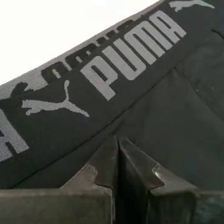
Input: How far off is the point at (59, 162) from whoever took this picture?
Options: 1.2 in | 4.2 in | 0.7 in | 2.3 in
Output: 4.2 in
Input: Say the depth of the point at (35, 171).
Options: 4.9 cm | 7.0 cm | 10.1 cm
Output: 10.1 cm
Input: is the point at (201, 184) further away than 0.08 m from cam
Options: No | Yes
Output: Yes
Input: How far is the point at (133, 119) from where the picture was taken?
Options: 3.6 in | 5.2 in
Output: 5.2 in
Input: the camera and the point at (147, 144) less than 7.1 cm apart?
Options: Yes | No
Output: No
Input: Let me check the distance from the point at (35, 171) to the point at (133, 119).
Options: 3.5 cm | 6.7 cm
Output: 6.7 cm
